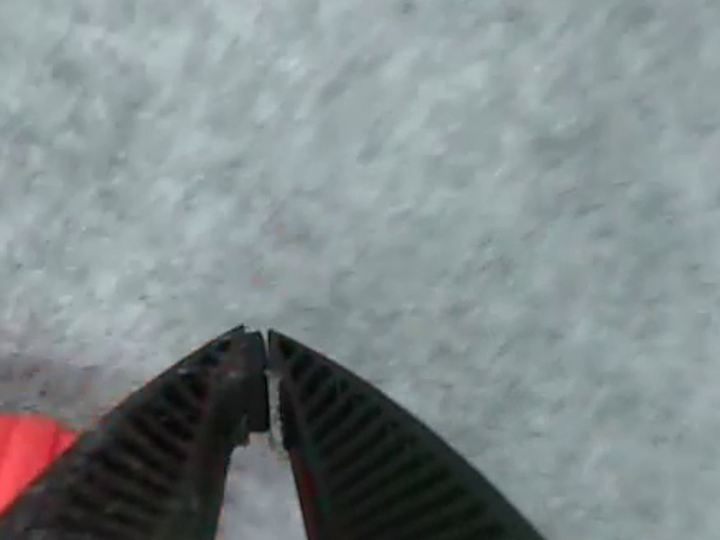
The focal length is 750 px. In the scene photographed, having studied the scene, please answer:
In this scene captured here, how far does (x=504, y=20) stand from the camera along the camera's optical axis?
0.496ft

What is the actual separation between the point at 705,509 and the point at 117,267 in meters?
0.152

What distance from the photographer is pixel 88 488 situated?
93 mm

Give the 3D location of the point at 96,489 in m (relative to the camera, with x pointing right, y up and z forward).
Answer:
(-0.033, -0.027, 0.093)

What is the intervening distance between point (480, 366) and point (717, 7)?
0.095 meters

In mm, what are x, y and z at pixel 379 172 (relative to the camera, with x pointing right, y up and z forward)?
(4, 20, 149)

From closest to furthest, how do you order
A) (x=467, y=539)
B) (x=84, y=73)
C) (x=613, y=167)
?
(x=467, y=539) < (x=84, y=73) < (x=613, y=167)

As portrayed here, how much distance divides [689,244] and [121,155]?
127 millimetres

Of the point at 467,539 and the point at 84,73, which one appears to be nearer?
the point at 467,539

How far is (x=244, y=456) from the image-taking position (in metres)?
0.150

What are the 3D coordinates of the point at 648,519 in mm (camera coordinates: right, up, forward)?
(68, -59, 184)

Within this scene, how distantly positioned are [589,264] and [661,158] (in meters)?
0.029

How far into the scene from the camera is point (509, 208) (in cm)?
15.9

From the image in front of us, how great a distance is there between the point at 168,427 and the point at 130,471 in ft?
0.038

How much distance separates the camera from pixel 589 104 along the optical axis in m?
0.161

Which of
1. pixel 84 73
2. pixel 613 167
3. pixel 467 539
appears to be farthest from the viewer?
pixel 613 167

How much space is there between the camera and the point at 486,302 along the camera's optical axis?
0.528 ft

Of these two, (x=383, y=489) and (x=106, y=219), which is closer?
(x=383, y=489)

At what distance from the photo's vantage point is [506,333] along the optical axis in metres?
0.164

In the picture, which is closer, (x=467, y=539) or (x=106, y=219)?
(x=467, y=539)

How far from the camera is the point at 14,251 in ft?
0.433

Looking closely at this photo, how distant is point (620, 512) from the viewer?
18.1 centimetres

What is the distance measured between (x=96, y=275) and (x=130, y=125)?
0.028 metres
